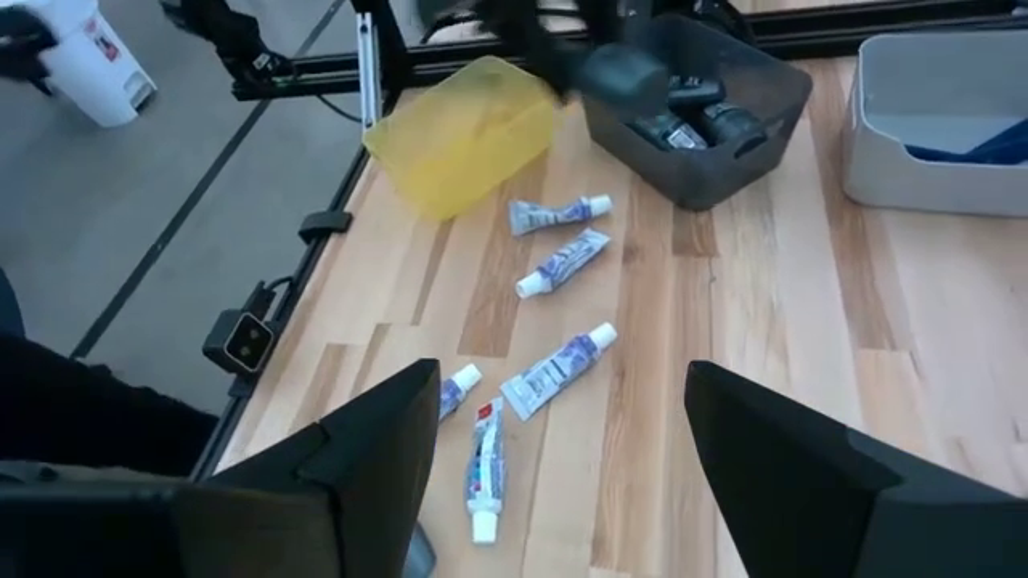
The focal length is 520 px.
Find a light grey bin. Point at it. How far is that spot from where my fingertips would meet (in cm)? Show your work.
Where the fingertips would meet: at (565, 381), depth ≈ 10.9 cm
Light grey bin: at (940, 81), depth ≈ 47.1 cm
Ahead = object depth − fingertip depth = 47.1 − 10.9 = 36.2 cm
Right of the fingertips ≈ 37.7 cm
Down from the fingertips ≈ -21.1 cm
Straight-line distance = √(ahead² + right² + down²) = √(36.2² + 37.7² + (-21.1)²) = 56.4 cm
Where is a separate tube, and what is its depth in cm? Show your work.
Pixel: (530, 387)
Opposite edges: (511, 404), (609, 324)
Span in pixels = √((609 − 511)² + (404 − 324)²) = 127 px
Actual span ≈ 10.1 cm
Depth = focal length × actual span ÷ span in pixels = 520 × 10.1 ÷ 127 = 41.4 cm
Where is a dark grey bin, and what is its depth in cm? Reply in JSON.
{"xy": [697, 177], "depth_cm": 46.1}
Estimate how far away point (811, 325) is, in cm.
40.6
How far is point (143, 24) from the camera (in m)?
3.20
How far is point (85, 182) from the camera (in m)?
2.48
